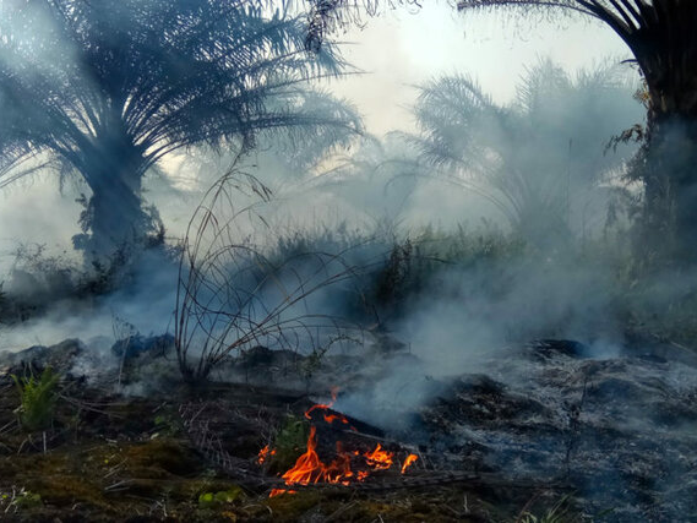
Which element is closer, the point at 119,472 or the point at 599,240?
the point at 119,472

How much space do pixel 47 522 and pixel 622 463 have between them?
9.27 feet

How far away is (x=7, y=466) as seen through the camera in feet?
11.2

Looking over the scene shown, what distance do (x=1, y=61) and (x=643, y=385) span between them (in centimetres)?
856

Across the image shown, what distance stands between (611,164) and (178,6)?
967 centimetres

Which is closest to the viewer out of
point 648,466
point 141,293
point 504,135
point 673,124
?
point 648,466

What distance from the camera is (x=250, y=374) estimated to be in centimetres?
570

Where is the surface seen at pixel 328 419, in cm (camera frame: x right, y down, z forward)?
(-11, 93, 446)

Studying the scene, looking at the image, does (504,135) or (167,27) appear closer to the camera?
(167,27)

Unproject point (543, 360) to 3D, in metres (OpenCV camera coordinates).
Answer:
(1.64, 0.83, 6.36)

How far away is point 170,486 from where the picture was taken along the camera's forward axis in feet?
10.7

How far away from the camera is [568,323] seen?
771 cm

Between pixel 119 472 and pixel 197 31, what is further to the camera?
pixel 197 31

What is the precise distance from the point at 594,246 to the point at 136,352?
596cm

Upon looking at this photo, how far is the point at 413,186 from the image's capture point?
16.4 m

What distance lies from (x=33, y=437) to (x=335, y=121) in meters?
9.39

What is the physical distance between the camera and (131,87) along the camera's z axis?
10938 mm

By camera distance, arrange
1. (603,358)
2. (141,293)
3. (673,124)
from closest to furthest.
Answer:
(603,358)
(673,124)
(141,293)

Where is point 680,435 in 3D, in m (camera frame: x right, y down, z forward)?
(1.97, 1.03, 4.47)

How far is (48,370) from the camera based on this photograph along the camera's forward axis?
4.41 meters

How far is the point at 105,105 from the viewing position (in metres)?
11.1

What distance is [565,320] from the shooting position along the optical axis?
307 inches

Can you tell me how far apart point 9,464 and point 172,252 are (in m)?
7.57
